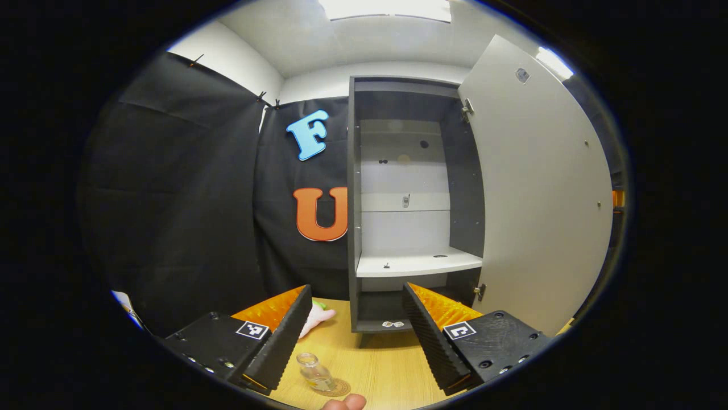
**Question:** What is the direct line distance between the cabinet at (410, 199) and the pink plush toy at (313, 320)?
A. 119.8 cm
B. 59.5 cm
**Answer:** B

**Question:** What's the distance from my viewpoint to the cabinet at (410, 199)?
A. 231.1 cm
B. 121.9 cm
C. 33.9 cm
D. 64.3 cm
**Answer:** D

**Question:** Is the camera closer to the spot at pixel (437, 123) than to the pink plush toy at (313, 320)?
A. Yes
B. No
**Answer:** B

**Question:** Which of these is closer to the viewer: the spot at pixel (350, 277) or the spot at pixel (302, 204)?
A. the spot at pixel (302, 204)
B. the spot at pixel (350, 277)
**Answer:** B

